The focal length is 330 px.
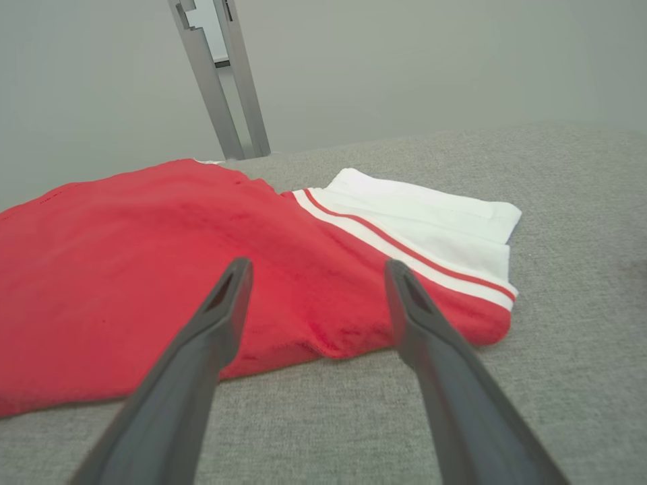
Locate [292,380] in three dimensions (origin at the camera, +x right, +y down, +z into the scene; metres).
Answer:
(-0.015, 0.064, 0.152)

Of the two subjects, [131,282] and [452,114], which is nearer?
[131,282]

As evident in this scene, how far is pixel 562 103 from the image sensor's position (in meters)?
0.616

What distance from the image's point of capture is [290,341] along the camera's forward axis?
0.154 m

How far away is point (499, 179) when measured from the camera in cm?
25.8

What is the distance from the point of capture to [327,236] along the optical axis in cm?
19.5

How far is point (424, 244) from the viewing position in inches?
7.29

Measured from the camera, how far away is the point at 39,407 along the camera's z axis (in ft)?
0.496

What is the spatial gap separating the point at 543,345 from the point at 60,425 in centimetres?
22.8

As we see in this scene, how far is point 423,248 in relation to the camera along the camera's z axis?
182 millimetres

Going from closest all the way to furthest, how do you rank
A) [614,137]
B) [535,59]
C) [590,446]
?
[590,446], [614,137], [535,59]

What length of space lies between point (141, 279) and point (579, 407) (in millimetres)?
223

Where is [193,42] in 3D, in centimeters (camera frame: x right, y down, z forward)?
(-20.7, -31.8, 50.7)

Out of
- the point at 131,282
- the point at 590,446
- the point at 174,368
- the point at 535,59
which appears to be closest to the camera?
the point at 174,368

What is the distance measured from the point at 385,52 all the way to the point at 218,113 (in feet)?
0.995

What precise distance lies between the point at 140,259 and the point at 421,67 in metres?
0.543

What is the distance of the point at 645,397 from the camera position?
132 millimetres

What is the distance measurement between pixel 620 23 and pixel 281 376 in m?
0.755

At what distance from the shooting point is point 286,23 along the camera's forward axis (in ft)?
1.643

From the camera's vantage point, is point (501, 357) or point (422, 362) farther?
point (501, 357)

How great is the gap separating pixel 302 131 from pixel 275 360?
53.3 centimetres

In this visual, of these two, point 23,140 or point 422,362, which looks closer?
point 422,362

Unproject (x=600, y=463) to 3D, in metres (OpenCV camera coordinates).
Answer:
(0.099, 0.079, 0.118)
